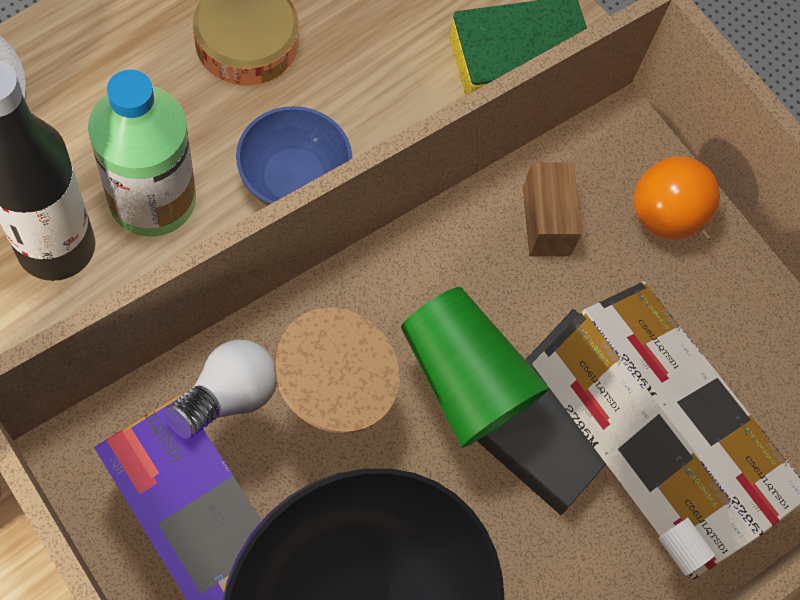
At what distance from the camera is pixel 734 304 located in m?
0.980

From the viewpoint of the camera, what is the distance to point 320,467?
900 mm

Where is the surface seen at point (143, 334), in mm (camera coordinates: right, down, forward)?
(-179, 24, 870)

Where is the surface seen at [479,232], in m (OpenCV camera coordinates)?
(0.063, -0.053, 0.985)

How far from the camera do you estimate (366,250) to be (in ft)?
3.182

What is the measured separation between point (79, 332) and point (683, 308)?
46.2cm

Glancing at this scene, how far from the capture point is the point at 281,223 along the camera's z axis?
0.853 metres

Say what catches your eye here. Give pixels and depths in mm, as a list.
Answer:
- box [182, 501]: 790 mm

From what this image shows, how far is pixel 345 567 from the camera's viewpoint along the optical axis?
78.2 cm

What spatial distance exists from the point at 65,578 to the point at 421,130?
384 millimetres

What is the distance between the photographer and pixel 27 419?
87.2 centimetres

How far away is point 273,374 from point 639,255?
13.18 inches

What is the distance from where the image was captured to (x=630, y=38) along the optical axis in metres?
0.961

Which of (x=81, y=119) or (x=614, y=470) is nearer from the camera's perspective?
(x=614, y=470)

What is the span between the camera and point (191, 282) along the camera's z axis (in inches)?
33.25

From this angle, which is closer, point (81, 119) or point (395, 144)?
point (395, 144)

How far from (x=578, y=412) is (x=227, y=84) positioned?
394mm

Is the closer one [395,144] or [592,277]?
[395,144]
